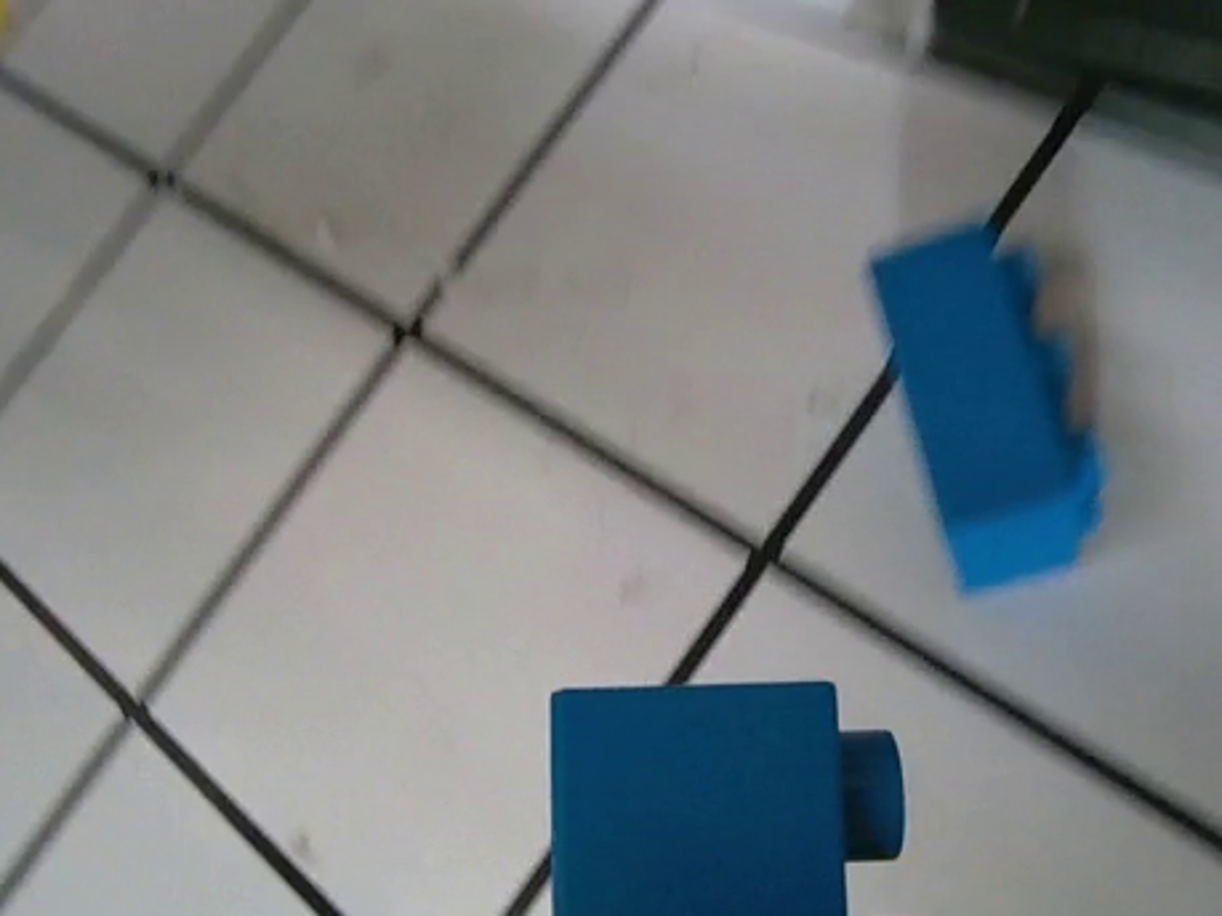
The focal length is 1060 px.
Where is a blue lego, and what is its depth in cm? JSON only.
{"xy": [1015, 477], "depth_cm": 14.4}
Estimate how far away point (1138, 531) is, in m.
0.168
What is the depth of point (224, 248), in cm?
25.5
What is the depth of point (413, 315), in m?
0.229
